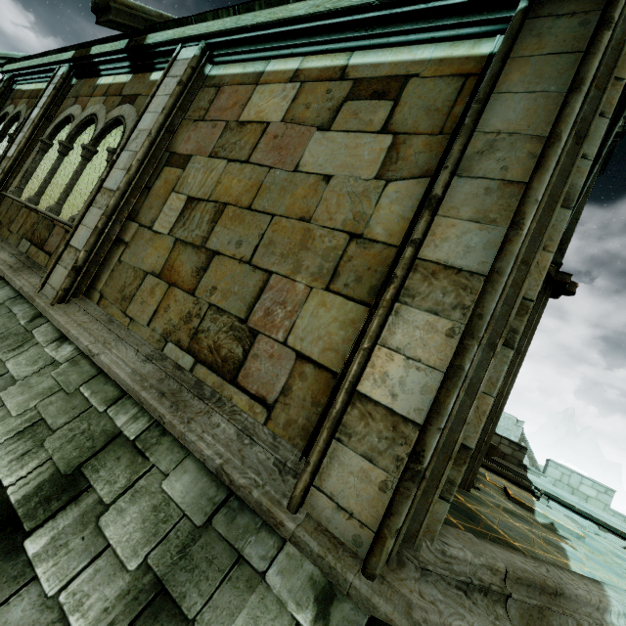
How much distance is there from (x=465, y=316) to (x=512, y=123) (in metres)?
1.31

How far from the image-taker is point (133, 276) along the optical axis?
3.52 meters

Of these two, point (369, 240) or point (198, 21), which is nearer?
point (369, 240)

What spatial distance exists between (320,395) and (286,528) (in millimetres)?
785

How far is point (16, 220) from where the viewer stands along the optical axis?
5.49 m

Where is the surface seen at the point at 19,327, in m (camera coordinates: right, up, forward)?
(-3.23, -0.16, 3.44)

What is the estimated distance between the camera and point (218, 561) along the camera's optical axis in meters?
1.68

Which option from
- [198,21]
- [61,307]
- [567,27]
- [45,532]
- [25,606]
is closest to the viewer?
[25,606]

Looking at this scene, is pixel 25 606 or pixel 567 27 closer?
pixel 25 606

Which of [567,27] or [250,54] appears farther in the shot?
[250,54]

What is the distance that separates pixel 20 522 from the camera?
1900 millimetres

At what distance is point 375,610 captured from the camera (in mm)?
1471

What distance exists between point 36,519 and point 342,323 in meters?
2.26

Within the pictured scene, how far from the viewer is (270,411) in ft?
7.53

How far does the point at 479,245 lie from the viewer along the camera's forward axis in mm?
1857

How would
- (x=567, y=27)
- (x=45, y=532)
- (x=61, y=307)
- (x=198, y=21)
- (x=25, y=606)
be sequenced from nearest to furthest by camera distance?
(x=25, y=606)
(x=45, y=532)
(x=567, y=27)
(x=61, y=307)
(x=198, y=21)

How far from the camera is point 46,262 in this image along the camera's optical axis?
14.8 ft

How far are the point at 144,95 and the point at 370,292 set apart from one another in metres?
5.06

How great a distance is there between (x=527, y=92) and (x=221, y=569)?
11.0ft

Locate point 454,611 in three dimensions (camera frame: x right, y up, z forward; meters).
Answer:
(0.71, -1.49, 1.56)

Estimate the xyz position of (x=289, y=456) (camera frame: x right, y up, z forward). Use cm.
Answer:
(-16, -97, 211)

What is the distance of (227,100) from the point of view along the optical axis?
12.4 feet

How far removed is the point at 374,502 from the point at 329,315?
3.95ft
